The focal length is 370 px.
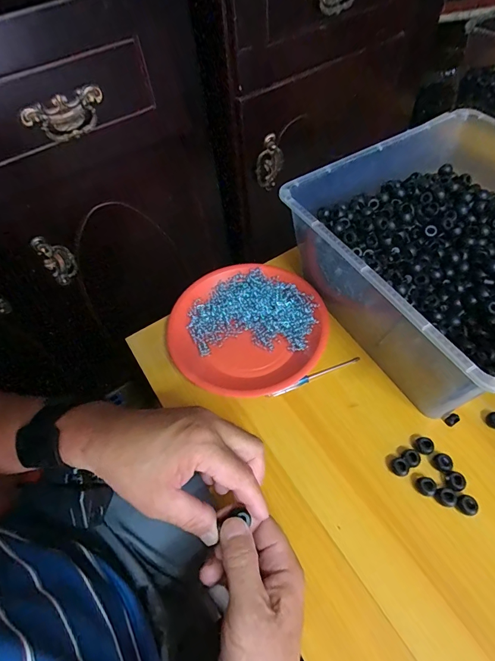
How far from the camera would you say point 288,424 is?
0.400 metres

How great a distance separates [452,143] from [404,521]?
466mm

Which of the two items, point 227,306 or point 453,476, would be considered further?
point 227,306

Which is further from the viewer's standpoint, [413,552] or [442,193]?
[442,193]

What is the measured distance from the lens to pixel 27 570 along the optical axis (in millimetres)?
278

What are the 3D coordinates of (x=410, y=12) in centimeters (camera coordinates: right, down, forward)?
(22.6, -44.0, 51.1)

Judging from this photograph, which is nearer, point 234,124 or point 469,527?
point 469,527

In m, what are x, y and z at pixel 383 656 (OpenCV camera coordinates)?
(0.109, 0.261, 0.295)

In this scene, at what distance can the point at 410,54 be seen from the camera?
560 millimetres

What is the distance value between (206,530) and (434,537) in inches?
8.33

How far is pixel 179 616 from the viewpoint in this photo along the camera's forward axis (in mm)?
423

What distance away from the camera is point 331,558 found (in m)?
0.339

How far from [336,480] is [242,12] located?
1.685 ft

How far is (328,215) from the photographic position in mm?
446

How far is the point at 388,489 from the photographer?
0.363 m

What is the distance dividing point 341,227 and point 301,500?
0.301 metres

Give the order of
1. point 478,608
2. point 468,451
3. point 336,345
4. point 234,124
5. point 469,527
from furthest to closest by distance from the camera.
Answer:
1. point 234,124
2. point 336,345
3. point 468,451
4. point 469,527
5. point 478,608

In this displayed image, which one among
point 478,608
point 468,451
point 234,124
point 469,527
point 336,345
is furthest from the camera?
point 234,124

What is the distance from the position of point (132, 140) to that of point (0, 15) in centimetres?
16.2

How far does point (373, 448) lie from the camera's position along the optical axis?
38.7cm

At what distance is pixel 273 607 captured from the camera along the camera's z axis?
0.834 ft

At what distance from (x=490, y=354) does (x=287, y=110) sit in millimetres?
415

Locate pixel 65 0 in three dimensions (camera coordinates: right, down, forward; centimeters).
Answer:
(-17.7, -32.1, 35.8)
